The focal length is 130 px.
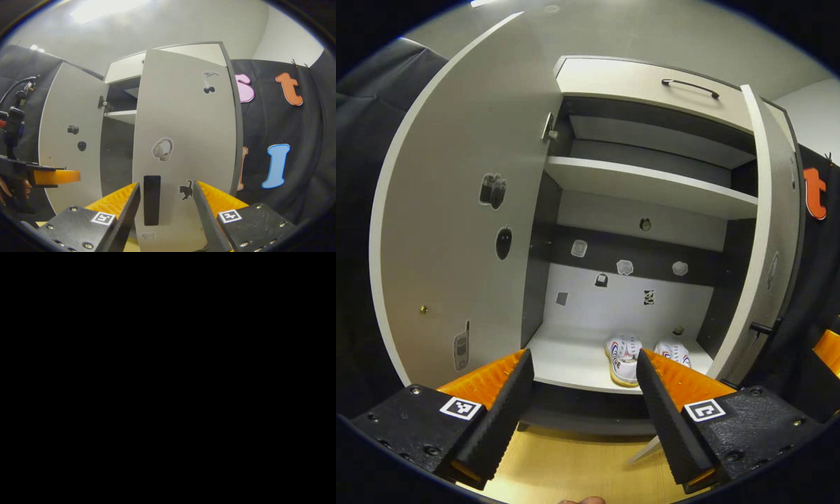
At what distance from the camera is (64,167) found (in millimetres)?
290

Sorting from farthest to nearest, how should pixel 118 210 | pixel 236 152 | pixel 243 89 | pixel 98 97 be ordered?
pixel 243 89 → pixel 98 97 → pixel 236 152 → pixel 118 210

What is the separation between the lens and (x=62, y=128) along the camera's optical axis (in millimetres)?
301

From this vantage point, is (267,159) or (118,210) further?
(267,159)

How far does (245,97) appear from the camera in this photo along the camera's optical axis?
0.636m

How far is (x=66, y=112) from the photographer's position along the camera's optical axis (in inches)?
12.46

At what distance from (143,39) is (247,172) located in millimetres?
2029

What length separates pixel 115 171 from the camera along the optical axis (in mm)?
546

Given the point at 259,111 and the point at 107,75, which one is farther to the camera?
the point at 259,111

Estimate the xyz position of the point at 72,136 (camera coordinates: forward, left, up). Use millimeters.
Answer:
(340, 318, -36)

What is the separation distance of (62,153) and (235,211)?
448 mm

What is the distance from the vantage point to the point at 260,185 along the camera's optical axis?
1.712 feet

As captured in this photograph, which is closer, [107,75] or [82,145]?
[82,145]

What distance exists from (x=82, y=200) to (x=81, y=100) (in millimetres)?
423

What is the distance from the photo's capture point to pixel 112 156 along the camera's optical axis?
0.539 m

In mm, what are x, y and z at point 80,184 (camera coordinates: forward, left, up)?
(335, 316, -235)

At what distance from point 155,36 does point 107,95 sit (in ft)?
4.987

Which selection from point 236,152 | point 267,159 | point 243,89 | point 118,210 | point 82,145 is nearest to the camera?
point 118,210

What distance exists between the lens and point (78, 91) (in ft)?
1.170

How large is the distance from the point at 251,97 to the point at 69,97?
87.2 centimetres

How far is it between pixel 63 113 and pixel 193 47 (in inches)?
20.69

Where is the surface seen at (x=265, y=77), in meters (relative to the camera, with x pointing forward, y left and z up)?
(0.575, -0.607, 0.347)

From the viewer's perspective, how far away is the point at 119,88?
54.1 cm
